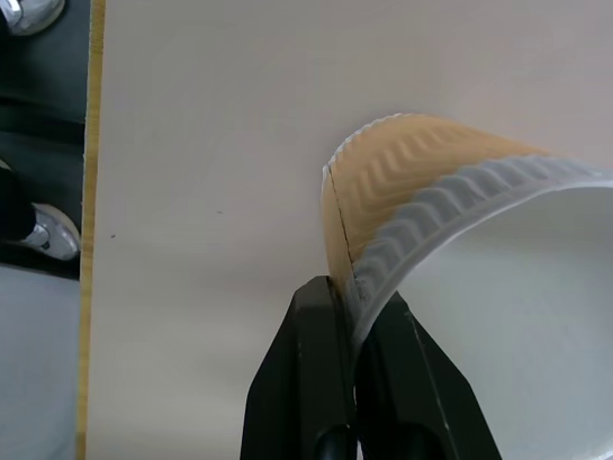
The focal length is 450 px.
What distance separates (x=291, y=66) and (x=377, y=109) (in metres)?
0.033

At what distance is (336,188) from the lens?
0.121 meters

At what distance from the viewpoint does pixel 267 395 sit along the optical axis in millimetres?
63

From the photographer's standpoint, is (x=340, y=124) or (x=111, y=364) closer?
(x=340, y=124)

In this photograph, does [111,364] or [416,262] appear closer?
[416,262]

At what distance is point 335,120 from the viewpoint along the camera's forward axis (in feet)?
0.515

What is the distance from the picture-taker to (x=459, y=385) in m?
0.064

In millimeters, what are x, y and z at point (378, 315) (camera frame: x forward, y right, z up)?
(70, 11, -13)

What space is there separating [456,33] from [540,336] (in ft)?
0.326

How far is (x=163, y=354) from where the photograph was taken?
206 millimetres

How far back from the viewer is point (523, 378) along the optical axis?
10.8 centimetres

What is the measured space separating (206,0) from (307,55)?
0.120 feet

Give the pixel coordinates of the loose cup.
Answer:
(465, 247)

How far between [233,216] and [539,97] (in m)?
0.120

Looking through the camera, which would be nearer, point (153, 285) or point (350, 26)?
point (350, 26)

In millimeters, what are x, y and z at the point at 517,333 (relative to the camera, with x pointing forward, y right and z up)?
(112, 53, -26)

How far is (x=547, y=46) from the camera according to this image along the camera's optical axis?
15.4cm

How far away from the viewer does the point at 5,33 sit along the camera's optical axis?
0.647 m
